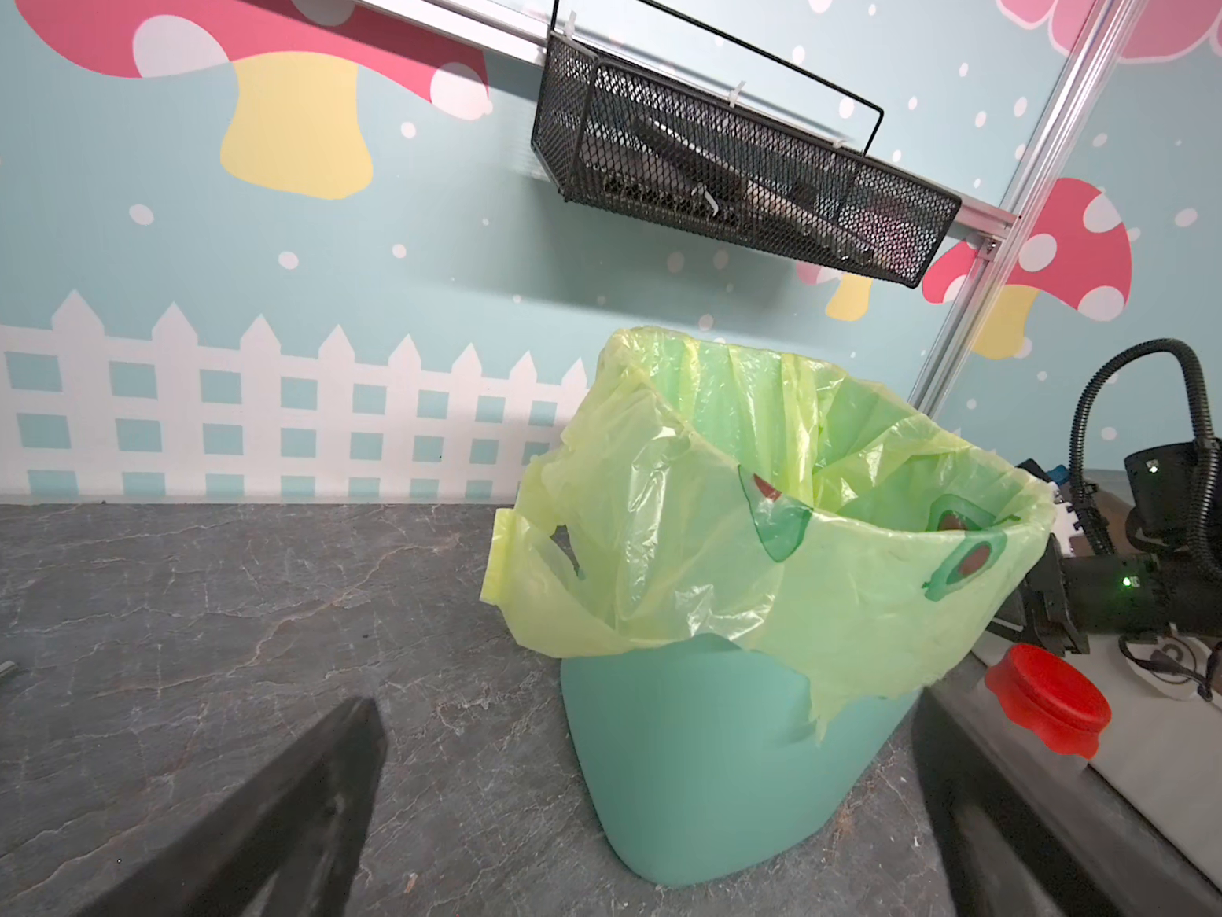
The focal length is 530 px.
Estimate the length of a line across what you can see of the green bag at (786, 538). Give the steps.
Actual size ~ 23.2 cm
Opposite edges: (532, 462), (999, 602)
Size in pixels = sqrt((999 - 532)**2 + (602 - 462)**2) = 488 px
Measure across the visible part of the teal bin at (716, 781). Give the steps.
Actual size ~ 18.0 cm
Opposite edges: (585, 779), (896, 725)
Size in pixels = sqrt((896 - 585)**2 + (779 - 725)**2) = 316 px
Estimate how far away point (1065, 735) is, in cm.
35.2
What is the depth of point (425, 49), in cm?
43.4
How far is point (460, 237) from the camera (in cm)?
50.3
